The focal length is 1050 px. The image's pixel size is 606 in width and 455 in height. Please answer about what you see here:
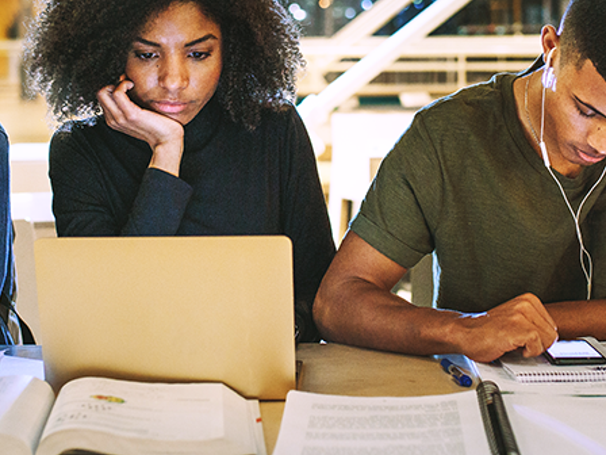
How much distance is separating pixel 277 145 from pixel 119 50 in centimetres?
34

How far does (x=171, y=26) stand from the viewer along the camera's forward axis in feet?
6.03

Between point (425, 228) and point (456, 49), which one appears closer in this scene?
point (425, 228)

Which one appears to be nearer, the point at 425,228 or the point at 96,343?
the point at 96,343

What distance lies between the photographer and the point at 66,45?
6.57 ft

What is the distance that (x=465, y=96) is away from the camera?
1804 millimetres

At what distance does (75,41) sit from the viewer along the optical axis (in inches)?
78.7

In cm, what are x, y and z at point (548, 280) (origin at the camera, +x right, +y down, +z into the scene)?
(42, 9, 176)

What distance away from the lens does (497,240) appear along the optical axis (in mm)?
1757

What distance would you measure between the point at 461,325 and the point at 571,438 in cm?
34

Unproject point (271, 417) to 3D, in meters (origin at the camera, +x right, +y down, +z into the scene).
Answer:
(-0.04, 0.22, 1.26)

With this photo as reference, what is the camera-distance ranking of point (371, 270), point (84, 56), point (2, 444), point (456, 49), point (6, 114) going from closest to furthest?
point (2, 444)
point (371, 270)
point (84, 56)
point (456, 49)
point (6, 114)

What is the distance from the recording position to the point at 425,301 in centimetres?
202

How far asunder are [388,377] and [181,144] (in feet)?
2.16

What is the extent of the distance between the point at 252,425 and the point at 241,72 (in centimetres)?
98

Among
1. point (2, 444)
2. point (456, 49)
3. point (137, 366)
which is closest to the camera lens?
point (2, 444)

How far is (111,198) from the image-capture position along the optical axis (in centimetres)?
190

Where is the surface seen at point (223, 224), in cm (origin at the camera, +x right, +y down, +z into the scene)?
(-14, -1, 192)

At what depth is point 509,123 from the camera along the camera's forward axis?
5.76 feet

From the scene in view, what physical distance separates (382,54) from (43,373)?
1.89 m

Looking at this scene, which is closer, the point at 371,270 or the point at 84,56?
the point at 371,270

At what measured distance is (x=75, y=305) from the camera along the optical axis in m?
1.31

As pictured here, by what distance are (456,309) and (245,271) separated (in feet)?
2.18
